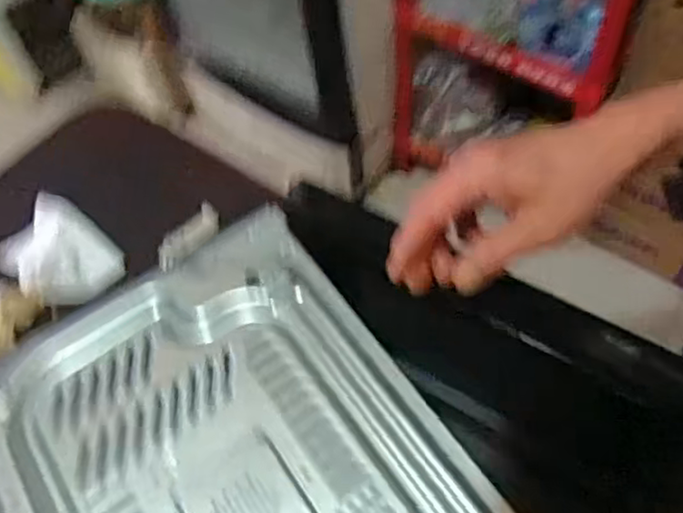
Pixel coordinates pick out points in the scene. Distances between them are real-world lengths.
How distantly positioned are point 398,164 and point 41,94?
1.03m

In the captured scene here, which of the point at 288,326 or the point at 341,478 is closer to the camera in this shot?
the point at 341,478

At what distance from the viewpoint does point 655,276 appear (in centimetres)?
145.0

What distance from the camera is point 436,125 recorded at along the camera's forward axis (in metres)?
1.49

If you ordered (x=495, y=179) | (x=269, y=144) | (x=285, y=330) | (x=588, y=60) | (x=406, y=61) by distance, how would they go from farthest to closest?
(x=269, y=144) → (x=406, y=61) → (x=588, y=60) → (x=285, y=330) → (x=495, y=179)

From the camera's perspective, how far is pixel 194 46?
1.57m

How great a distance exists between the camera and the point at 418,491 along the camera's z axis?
0.39 m

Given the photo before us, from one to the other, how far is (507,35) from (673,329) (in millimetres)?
787

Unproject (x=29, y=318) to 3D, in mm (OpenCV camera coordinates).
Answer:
(-335, 64, 748)

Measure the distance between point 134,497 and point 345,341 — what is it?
0.508 feet

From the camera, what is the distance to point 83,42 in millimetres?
1714

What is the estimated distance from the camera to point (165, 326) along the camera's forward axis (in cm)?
46.0

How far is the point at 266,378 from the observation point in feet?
1.41

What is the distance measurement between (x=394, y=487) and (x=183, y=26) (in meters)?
1.40

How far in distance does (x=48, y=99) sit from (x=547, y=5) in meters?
1.40

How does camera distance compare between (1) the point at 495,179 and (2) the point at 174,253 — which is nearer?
(1) the point at 495,179

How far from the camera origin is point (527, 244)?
38.5 centimetres

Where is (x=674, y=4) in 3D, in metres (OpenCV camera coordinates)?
(0.533, -0.403, 0.984)

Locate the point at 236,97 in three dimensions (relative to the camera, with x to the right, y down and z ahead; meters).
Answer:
(-0.247, -0.382, 1.565)

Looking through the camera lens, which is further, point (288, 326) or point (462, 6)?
point (462, 6)

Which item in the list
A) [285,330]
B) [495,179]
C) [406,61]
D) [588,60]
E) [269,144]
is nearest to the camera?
[495,179]

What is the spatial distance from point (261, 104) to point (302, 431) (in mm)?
1226

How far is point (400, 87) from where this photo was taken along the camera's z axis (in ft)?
4.85
